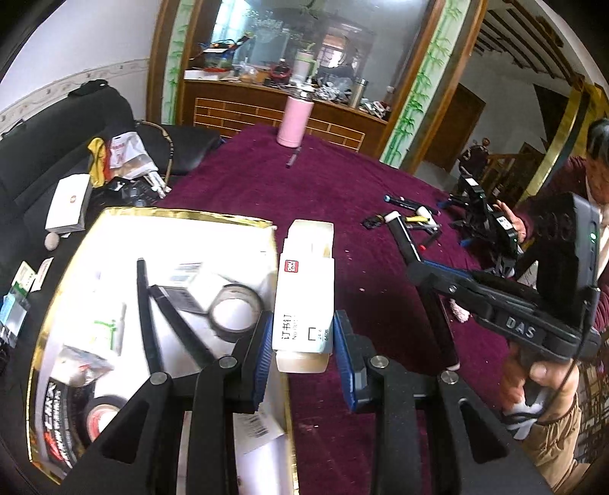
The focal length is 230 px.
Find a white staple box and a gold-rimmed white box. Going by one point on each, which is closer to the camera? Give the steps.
White staple box: at (305, 289), depth ≈ 12.3 cm
Gold-rimmed white box: at (183, 212), depth ≈ 25.3 cm
Depths: 12.3 < 25.3
Answer: white staple box
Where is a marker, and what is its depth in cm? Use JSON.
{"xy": [432, 240], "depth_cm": 45.9}
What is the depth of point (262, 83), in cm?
100.0
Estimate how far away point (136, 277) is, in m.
0.210
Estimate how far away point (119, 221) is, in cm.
22.7
